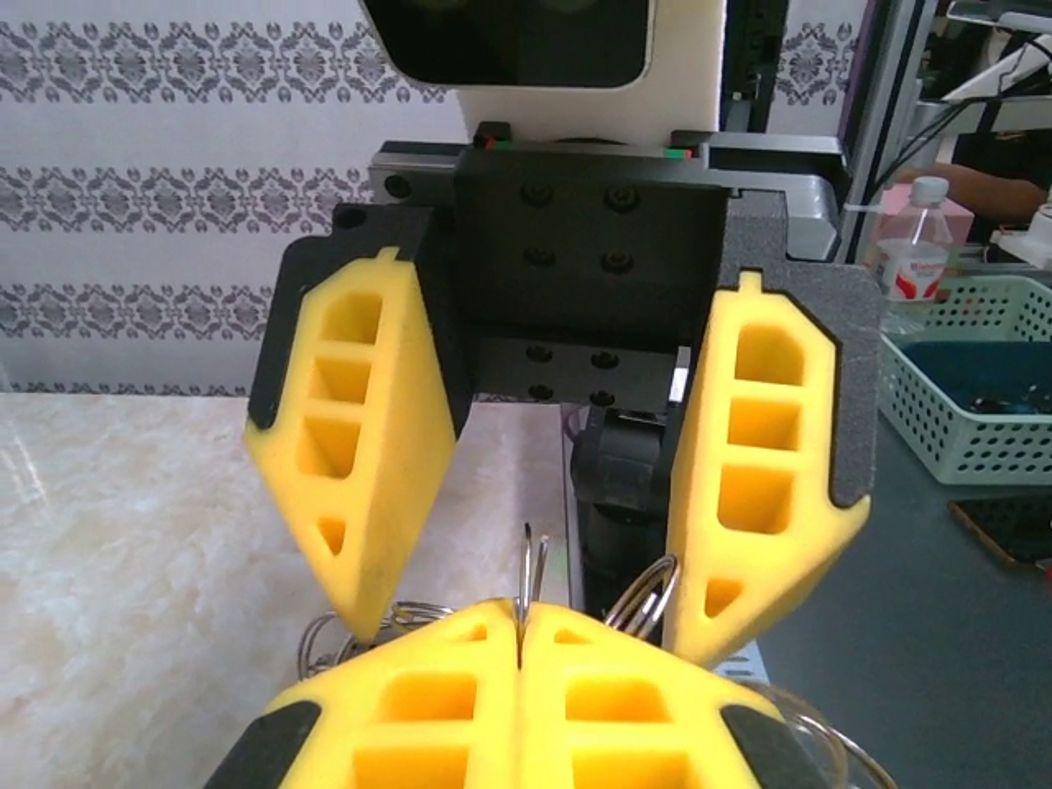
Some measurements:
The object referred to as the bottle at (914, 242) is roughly 6.4 in long.
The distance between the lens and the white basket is 22.3 in.
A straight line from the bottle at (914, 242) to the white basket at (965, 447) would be 9.2 in long.
